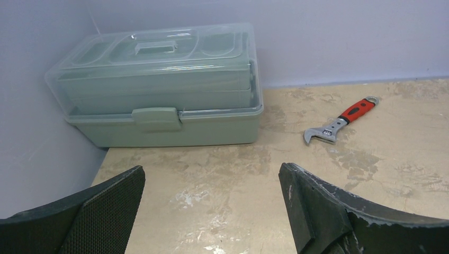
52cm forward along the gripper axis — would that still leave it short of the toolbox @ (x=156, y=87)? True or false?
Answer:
False.
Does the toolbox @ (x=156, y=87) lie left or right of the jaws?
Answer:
Left.
